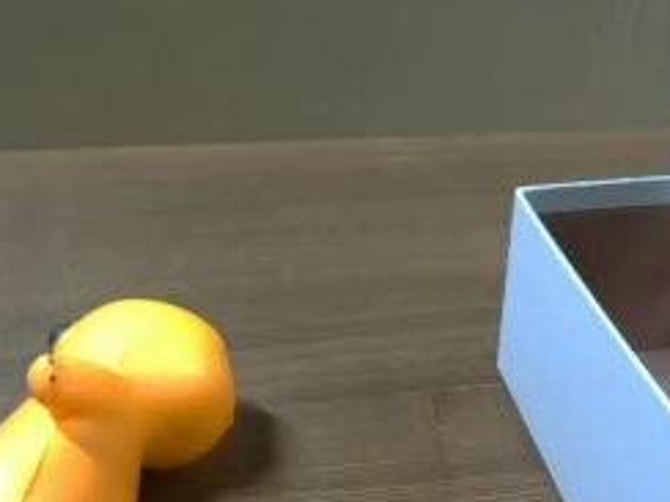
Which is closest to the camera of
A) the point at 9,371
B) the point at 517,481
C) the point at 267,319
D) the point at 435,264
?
the point at 517,481

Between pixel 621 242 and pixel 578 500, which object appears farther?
pixel 621 242

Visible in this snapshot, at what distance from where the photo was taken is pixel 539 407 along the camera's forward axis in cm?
35.0

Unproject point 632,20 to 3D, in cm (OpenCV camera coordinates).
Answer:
(20.9, -16.2, 61.1)

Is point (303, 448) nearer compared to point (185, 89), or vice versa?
point (303, 448)

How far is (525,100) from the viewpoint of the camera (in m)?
0.635

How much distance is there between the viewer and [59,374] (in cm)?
27.5

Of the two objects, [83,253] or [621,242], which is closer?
[621,242]

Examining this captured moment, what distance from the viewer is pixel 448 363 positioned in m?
0.410

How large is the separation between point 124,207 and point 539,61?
0.301 meters

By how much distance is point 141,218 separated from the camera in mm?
532

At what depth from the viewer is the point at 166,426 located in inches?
12.69

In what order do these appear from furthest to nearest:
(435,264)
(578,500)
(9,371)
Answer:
(435,264), (9,371), (578,500)

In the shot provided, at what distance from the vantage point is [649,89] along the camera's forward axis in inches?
25.14

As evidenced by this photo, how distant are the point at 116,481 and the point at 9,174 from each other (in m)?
0.352

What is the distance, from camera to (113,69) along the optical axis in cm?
59.9

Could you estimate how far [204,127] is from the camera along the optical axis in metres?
0.625

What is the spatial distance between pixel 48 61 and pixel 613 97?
1.294ft

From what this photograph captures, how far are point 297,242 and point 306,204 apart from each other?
1.96 inches

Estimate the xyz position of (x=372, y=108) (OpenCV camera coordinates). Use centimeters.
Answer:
(2.7, -10.1, 62.8)

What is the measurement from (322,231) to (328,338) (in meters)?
0.105

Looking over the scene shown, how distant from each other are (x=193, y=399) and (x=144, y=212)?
23.2cm

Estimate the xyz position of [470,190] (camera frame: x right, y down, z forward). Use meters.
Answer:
(0.086, -0.038, 0.562)
